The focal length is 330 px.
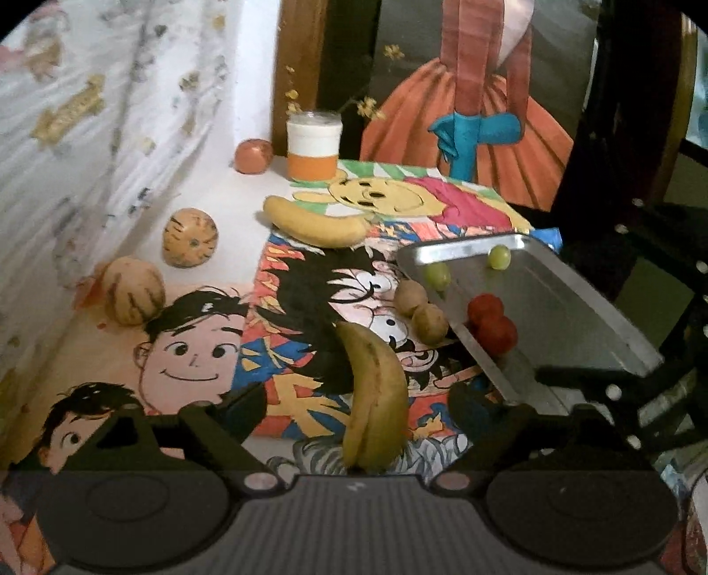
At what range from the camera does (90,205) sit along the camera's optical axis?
16.2cm

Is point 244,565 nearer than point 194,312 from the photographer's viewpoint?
Yes

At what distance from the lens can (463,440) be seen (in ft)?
0.562

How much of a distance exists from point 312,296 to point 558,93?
879mm

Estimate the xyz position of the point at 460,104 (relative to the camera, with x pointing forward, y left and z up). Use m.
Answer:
(0.661, -0.252, 0.493)

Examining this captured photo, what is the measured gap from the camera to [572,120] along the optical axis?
66.0 cm

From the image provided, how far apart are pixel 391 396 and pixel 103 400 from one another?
0.175 m

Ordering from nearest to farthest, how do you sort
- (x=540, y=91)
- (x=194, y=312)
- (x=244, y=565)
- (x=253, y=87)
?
(x=244, y=565), (x=194, y=312), (x=253, y=87), (x=540, y=91)

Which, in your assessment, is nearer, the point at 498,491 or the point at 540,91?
the point at 498,491

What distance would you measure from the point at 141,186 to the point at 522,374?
1.140 ft

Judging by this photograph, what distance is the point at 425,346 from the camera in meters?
0.233

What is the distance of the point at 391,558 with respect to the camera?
3.7 cm

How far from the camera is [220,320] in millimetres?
227

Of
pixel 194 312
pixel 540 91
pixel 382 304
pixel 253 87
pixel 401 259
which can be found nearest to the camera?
pixel 194 312

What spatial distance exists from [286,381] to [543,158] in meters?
0.911

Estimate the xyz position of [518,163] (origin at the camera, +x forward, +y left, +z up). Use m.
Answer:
(0.757, -0.440, 0.391)

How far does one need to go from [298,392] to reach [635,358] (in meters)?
0.307

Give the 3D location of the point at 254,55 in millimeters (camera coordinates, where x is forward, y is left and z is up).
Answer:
(416, 174, 427)

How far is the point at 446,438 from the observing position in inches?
6.79

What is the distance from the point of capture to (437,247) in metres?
0.327

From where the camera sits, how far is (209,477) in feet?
0.180

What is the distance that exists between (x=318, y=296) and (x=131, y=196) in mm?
187

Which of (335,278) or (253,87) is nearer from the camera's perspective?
(335,278)
